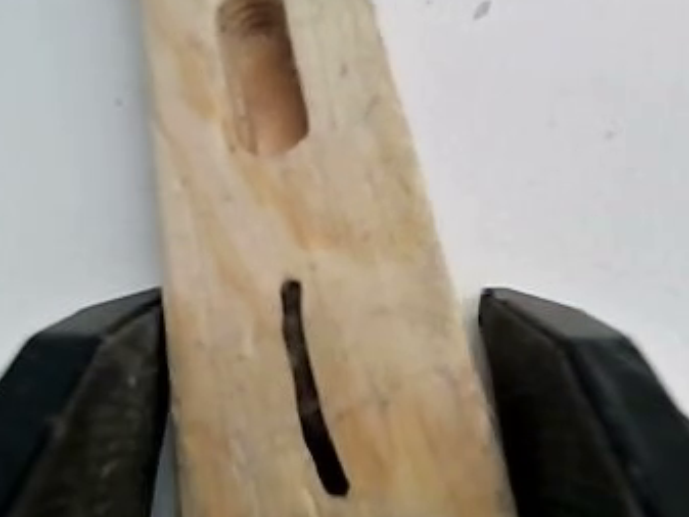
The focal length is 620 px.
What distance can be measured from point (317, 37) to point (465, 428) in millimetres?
59

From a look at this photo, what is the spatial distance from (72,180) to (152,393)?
49 mm

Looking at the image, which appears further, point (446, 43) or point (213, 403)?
point (446, 43)

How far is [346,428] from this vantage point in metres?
0.075

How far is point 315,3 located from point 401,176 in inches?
1.26

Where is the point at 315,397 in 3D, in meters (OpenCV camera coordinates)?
(-0.004, 0.017, 0.077)

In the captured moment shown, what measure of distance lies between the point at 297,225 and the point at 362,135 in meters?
0.016

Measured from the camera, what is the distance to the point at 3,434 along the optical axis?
5.9cm

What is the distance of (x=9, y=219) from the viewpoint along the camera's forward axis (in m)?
0.106

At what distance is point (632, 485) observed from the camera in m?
0.058

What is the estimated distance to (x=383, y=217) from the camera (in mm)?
83

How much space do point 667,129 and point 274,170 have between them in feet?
0.217

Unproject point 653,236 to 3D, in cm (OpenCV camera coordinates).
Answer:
(4.8, -0.4, 10.0)

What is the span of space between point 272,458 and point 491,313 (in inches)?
1.45

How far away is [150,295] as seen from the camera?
85 mm

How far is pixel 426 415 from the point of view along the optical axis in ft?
0.247

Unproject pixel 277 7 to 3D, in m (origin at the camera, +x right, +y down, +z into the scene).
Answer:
(-0.011, -0.040, 0.096)

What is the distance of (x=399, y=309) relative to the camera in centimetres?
8.0

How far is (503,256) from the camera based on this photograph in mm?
101

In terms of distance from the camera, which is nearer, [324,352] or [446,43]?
[324,352]
